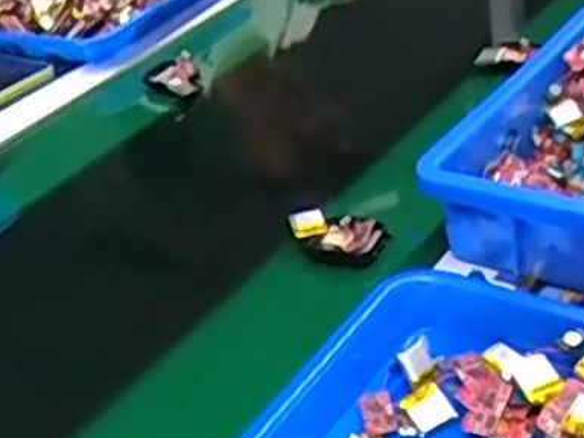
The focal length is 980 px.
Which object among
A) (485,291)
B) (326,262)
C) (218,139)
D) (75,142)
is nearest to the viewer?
(485,291)

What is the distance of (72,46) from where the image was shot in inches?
34.04

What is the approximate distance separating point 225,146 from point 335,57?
10.24 inches

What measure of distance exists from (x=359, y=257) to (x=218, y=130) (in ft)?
3.29

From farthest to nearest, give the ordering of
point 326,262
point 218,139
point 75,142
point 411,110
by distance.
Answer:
point 218,139, point 411,110, point 75,142, point 326,262

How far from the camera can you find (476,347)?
0.49 meters

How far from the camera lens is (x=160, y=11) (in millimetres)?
922

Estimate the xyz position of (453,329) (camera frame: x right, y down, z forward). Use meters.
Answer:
(0.082, 0.056, 0.494)

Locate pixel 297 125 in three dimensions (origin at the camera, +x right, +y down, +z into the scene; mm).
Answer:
(8, -142, 1489)

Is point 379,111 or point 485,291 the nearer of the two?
point 485,291

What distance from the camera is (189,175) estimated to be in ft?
5.50

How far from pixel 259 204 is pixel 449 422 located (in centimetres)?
118.9

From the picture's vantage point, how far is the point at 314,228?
22.98 inches

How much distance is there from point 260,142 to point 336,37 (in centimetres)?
22.7

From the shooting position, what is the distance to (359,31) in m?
1.35

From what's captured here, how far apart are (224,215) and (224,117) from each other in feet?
0.79

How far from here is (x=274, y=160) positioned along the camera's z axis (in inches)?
60.16

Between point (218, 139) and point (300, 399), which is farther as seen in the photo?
point (218, 139)

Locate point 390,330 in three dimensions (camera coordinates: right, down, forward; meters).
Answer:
(0.051, 0.058, 0.502)

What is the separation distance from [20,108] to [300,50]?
0.67 meters

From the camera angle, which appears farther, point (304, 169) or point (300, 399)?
point (304, 169)

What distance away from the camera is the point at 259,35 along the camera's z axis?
1434 millimetres

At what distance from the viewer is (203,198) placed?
5.575 ft
